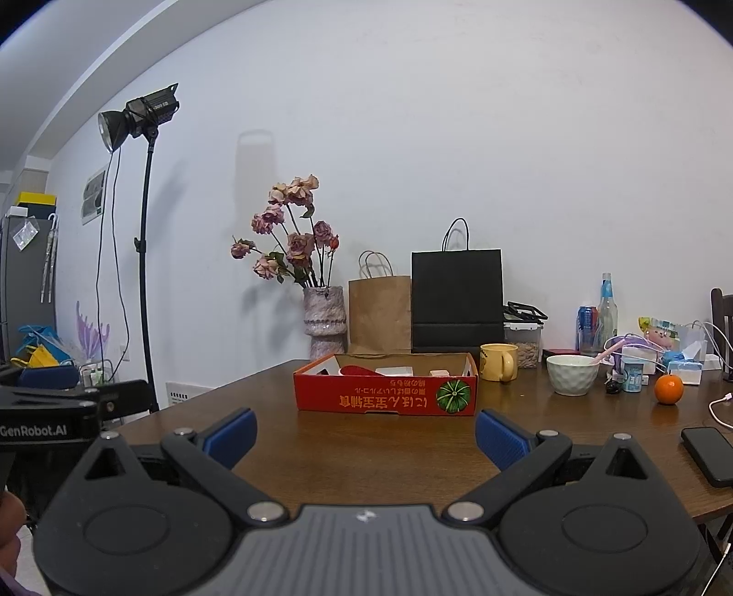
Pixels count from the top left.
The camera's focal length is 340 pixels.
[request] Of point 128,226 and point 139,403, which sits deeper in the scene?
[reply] point 128,226
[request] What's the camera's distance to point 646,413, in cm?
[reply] 44.1
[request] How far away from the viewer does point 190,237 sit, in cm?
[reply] 131.9
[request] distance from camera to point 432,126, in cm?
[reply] 97.0
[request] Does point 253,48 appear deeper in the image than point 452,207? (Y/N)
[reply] Y.
